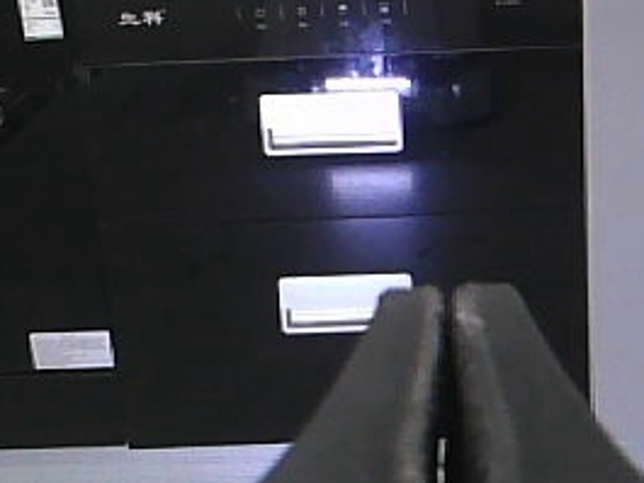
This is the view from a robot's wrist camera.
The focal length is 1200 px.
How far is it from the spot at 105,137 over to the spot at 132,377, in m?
Close to 0.32 m.
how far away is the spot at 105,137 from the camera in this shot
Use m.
About 1.43 m from the camera.
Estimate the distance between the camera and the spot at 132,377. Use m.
I'd estimate 1.58 m.
